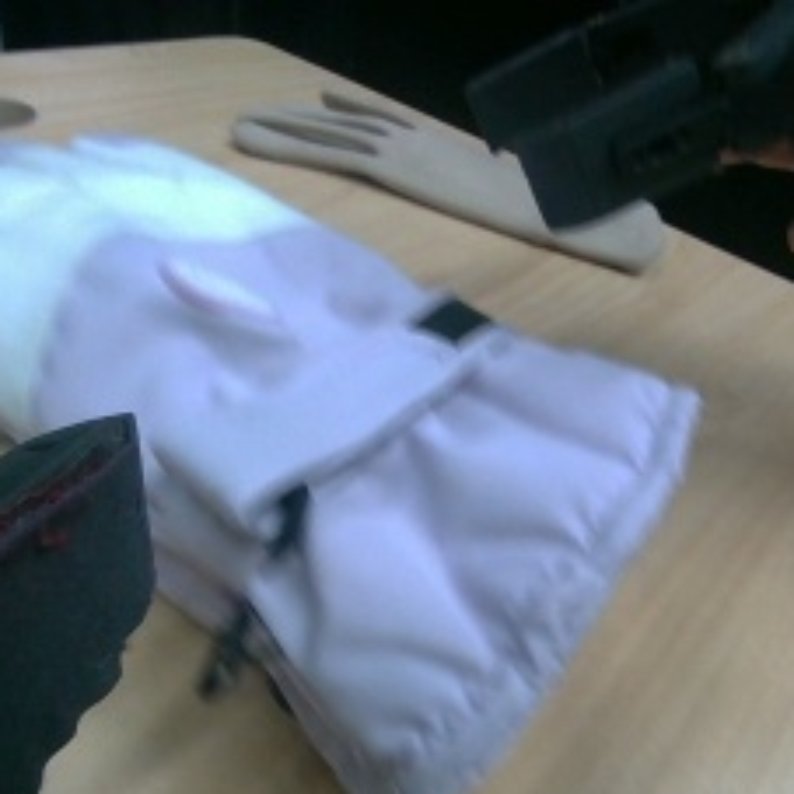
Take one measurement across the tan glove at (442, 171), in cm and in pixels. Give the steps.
Actual span ≈ 24.2 cm
Opposite edges: (256, 112), (663, 241)
Span in pixels = √((663 - 256)² + (241 - 112)²) = 427 px
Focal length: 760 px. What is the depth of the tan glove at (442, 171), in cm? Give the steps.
Distance from the camera = focal length · actual span / span in pixels = 760 · 24.2 / 427 = 43.1 cm
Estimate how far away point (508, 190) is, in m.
0.415
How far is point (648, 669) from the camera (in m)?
0.206
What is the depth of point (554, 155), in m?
0.164
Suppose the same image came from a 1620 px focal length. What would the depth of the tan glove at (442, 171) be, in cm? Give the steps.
Distance from the camera = focal length · actual span / span in pixels = 1620 · 24.2 / 427 = 91.8 cm
